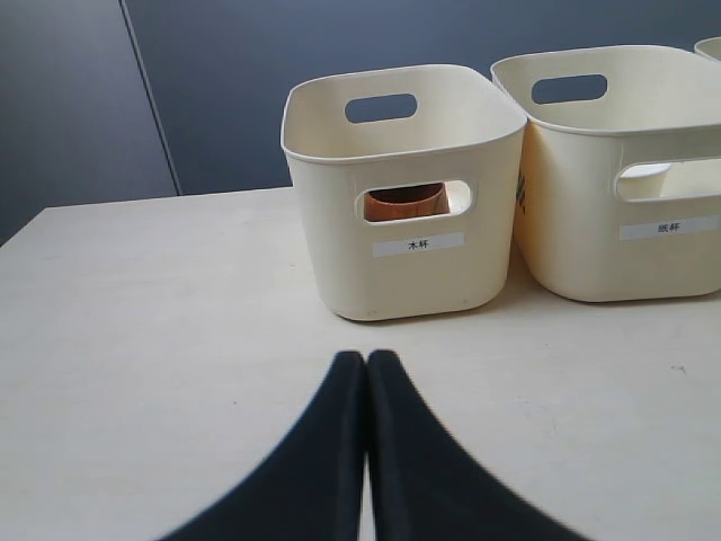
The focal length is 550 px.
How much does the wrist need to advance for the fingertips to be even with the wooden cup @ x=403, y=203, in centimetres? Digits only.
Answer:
38.8
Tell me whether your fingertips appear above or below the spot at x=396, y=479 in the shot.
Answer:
above
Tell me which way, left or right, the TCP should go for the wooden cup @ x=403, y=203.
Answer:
right
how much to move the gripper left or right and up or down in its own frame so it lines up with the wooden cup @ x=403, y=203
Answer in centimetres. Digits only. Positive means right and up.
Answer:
4.0, -7.0
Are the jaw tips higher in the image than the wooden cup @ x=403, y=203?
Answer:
no
